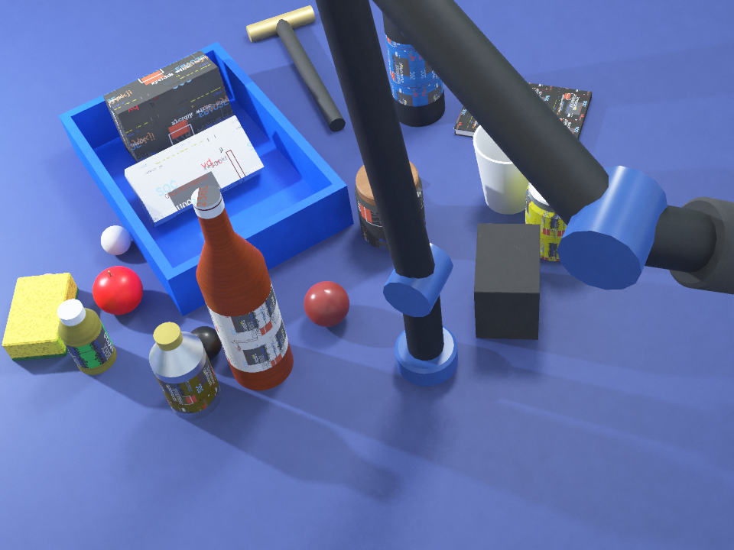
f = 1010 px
Which is nearer in depth, the ball located at (326, 304) or the spot at pixel (385, 96)?

The spot at pixel (385, 96).

Which is nearer in depth, the sponge located at (37, 317) or the spot at pixel (648, 83)?

The sponge located at (37, 317).

Which is nearer in depth, the spot at pixel (132, 49) or the spot at pixel (404, 55)?

The spot at pixel (404, 55).

